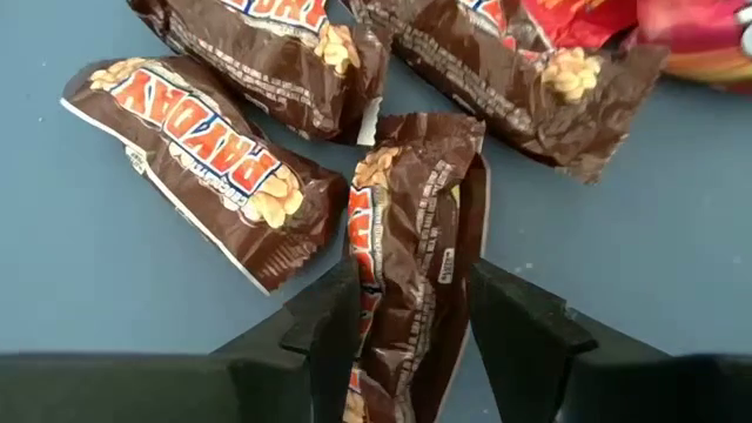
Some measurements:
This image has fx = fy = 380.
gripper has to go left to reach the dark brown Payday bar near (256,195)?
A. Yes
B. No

A

